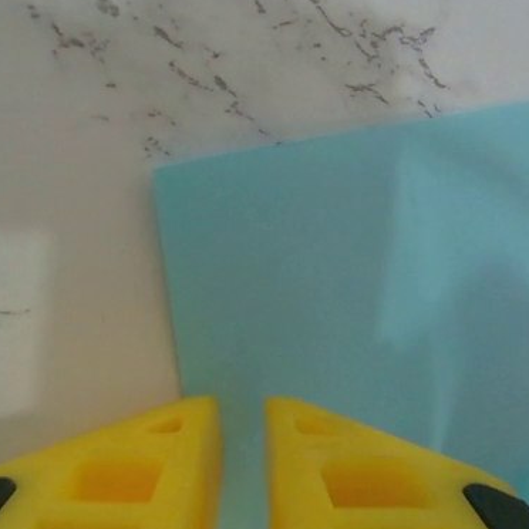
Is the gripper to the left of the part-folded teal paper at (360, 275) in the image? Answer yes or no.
yes

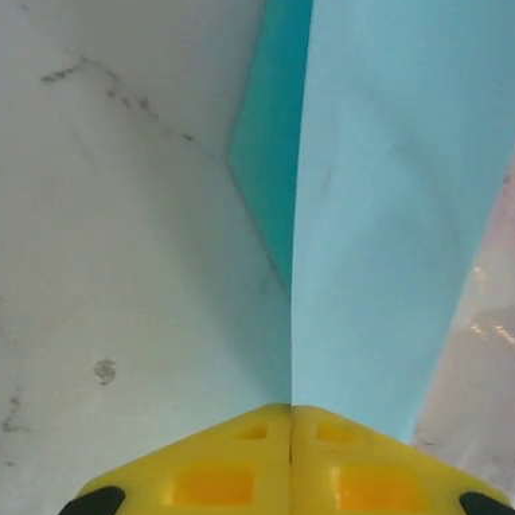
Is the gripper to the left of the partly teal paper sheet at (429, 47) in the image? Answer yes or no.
yes

